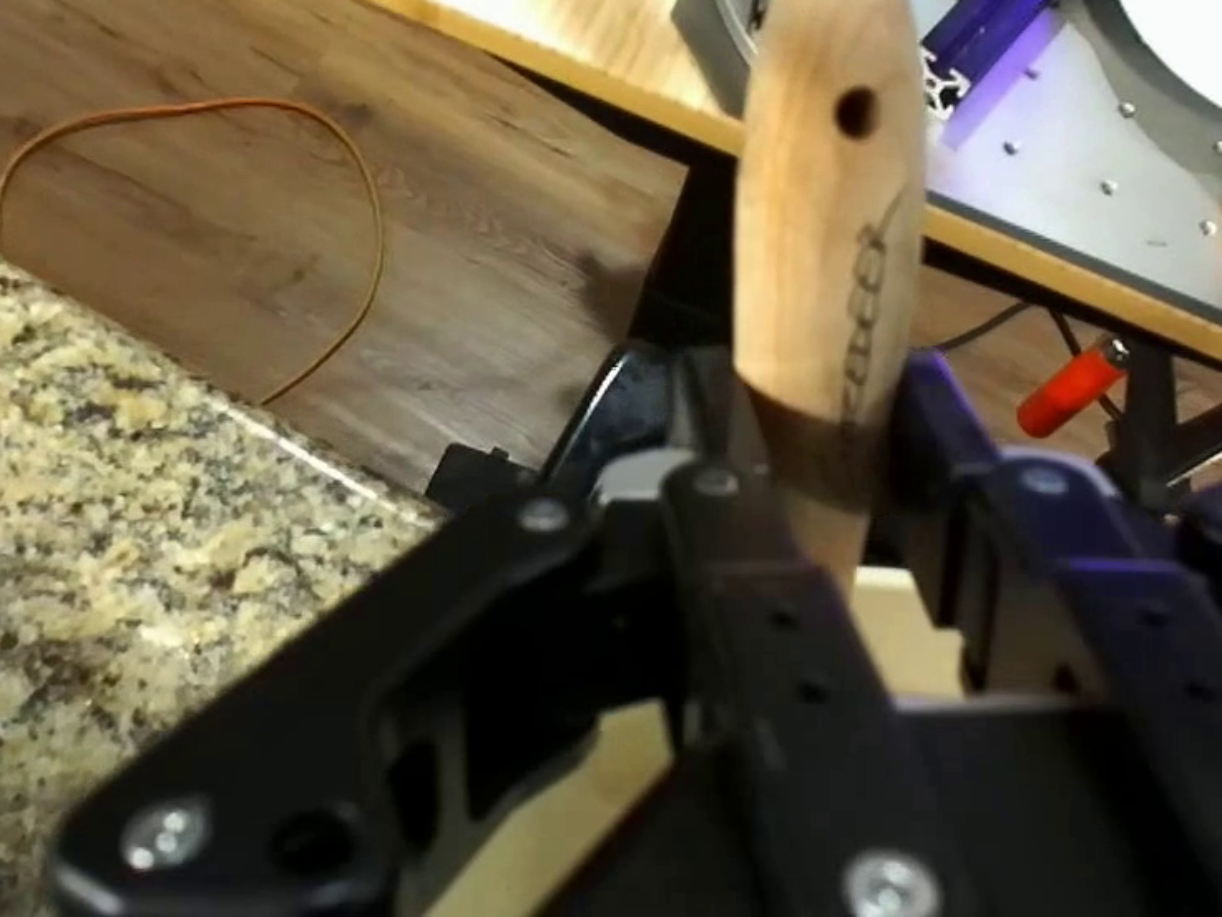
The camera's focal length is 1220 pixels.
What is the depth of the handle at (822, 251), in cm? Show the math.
Physical size ≈ 2.2 cm
Edges: (736, 246), (918, 258)
Size in the image = √((918 - 736)² + (258 - 246)²) = 182 px
Distance from the camera = focal length · physical size / size in the image = 1220 · 2.2 / 182 = 14.7 cm
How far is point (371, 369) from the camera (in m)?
1.36
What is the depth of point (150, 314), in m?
1.35
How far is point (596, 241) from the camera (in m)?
1.48
